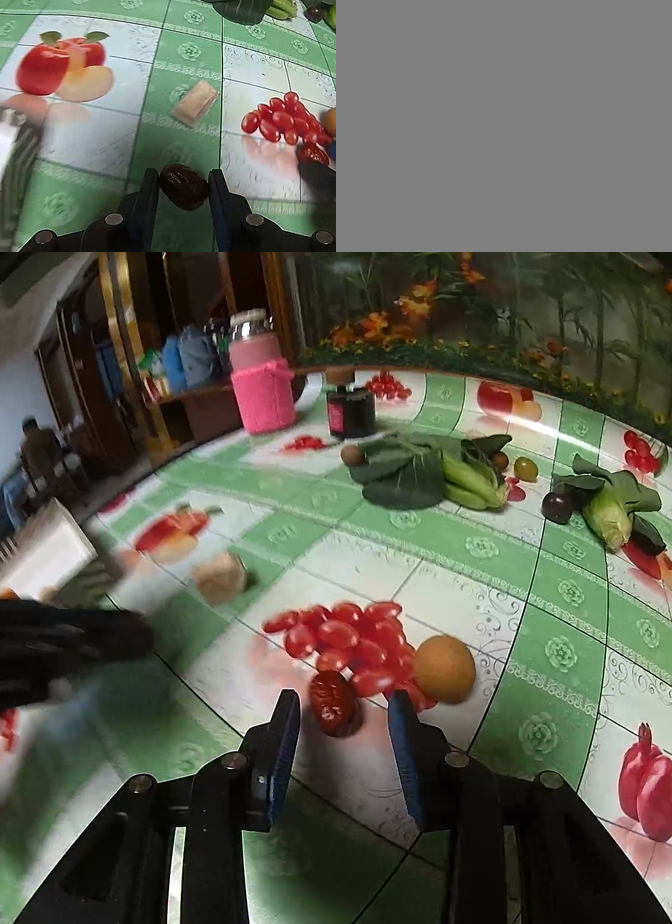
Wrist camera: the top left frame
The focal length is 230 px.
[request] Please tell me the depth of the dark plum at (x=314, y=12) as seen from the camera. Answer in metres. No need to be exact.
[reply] Somewhere near 0.27 metres.
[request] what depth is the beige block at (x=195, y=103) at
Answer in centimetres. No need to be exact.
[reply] It's 15 centimetres away.
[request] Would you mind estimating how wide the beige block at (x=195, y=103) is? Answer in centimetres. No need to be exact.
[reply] Something like 2 centimetres.
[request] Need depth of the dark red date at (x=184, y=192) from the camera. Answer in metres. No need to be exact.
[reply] Approximately 0.11 metres.
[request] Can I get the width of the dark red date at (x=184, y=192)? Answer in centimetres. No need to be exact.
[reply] 3 centimetres, roughly.
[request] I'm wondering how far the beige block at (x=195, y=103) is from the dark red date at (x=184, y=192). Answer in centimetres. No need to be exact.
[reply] Roughly 6 centimetres.
